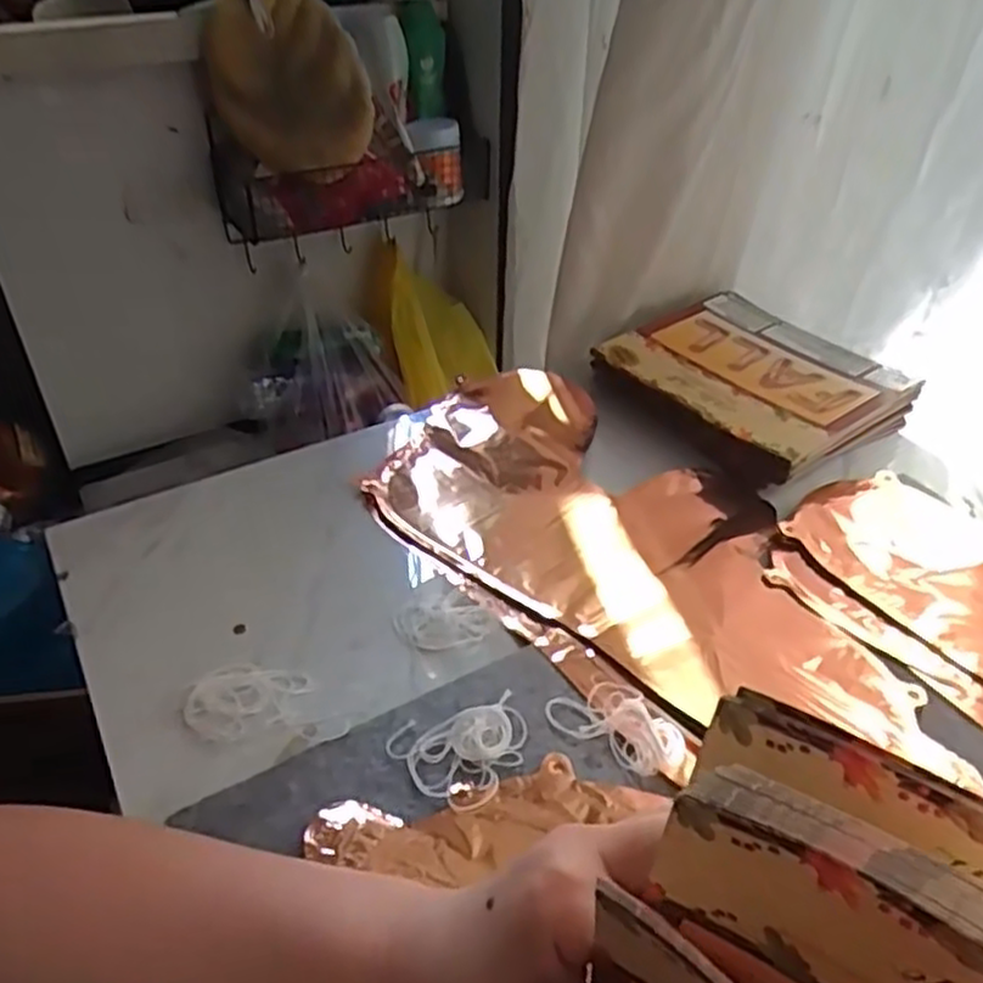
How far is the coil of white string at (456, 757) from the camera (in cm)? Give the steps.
Opposite edges: (388, 756), (521, 715)
Physical span: about 6.9 cm
Span in the image = sqrt((521 - 388)^2 + (756 - 715)^2) = 139 px
Focal length: about 830 px
Distance from the camera = focal length * physical span / span in the image = 830 * 6.9 / 139 = 41.2 cm
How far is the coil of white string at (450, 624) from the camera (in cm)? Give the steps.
Opposite edges: (418, 589), (480, 642)
Physical span: about 4.9 cm
Span in the image = sqrt((480 - 418)^2 + (642 - 589)^2) = 82 px
Distance from the camera = focal length * physical span / span in the image = 830 * 4.9 / 82 = 49.6 cm
